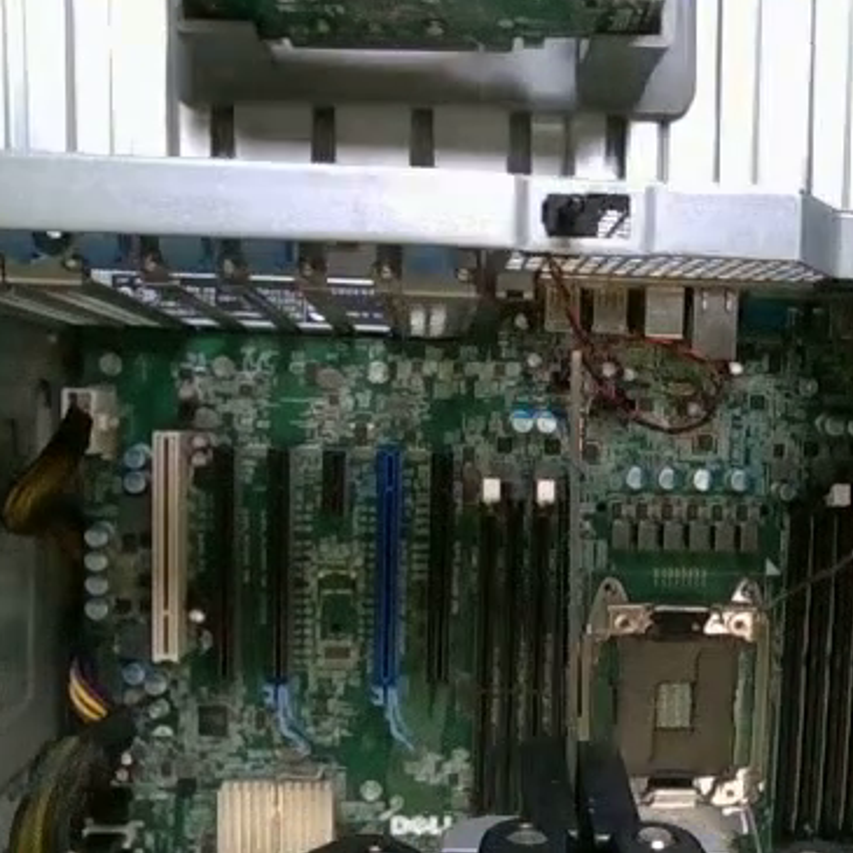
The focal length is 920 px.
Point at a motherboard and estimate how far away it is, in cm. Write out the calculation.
Pixel: (384, 562)
Edges: (80, 625), (801, 587)
Span in the image = √((801 − 80)² + (625 − 587)²) = 722 px
Physical span ≈ 28.4 cm
Depth = focal length × physical span / span in the image = 920 × 28.4 / 722 = 36.2 cm
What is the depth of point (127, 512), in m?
0.349
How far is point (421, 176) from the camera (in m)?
0.204
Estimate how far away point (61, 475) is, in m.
0.286
